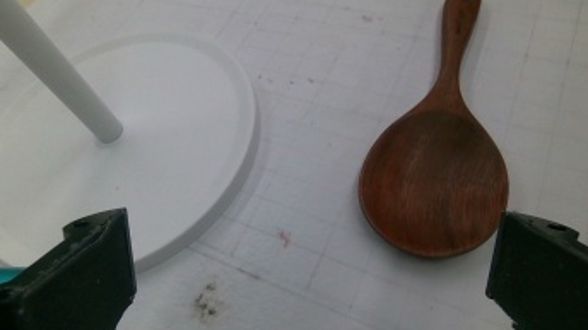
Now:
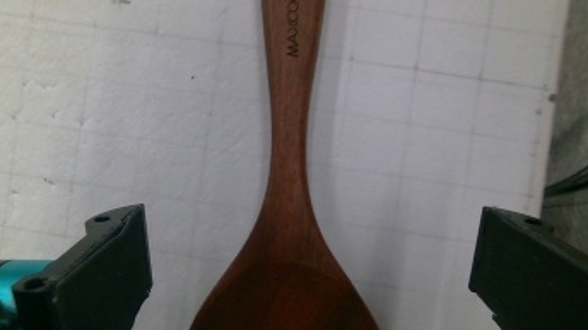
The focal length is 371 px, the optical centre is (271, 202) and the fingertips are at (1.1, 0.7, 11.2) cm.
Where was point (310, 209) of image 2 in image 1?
[458, 92]
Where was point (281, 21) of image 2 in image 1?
[453, 21]
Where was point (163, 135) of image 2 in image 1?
[376, 69]
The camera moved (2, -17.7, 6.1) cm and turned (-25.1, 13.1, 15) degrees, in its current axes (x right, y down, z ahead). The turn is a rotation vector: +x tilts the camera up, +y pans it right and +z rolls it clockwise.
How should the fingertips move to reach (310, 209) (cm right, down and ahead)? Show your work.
Match in image 1: (458, 92)
Lens distortion: small
Corrected for the turn = (458, 92) rotated by (25.1, -13.1, -15) degrees = (335, -153)
Shift in y = -153 - 209 = -362 px
Pixels from centre = -153 - 202 = -355 px
Depth = (focal length · move down - pixels from centre · move ahead) / shift = (371 · (-17.7) - (-355) · 6.1) / (-362) = (-6566.7 - (-2165.5)) / (-362) = -4401.2 / (-362) = 12.2 cm
Right of the camera = (x - centre x) · depth / focal length = (310 - 271) · 12.2 / 371 = 1.3 cm
Down from the camera = (y - centre y) · depth / focal length = (209 - 202) · 12.2 / 371 = 0.2 cm
From the fingertips = (right, down, depth) - fingertips = (1.3, 0.2, 12.2) - (1.1, 0.7, 11.2) = (0.2, -0.5, 1.0) cm
Between the fingers? maybe
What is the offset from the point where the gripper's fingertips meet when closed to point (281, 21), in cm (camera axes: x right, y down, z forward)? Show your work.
Match in image 1: (453, 21)
Lens distortion: small
Corrected for the turn = (453, 21) rotated by (25.1, -13.1, -15) degrees = (317, -276)
Shift in y = -276 - 21 = -297 px
Pixels from centre = -276 - 202 = -478 px
Depth = (focal length · move down - pixels from centre · move ahead) / shift = (371 · (-17.7) - (-478) · 6.1) / (-297) = (-6566.7 - (-2915.8)) / (-297) = -3650.9 / (-297) = 12.3 cm
Right of the camera = (x - centre x) · depth / focal length = (281 - 271) · 12.3 / 371 = 0.3 cm
Down from the camera = (y - centre y) · depth / focal length = (21 - 202) · 12.3 / 371 = -6.0 cm
From the fingertips = (right, down, depth) - fingertips = (0.3, -6.0, 12.3) - (1.1, 0.7, 11.2) = (-0.8, -6.7, 1.1) cm
Between the fingers? no
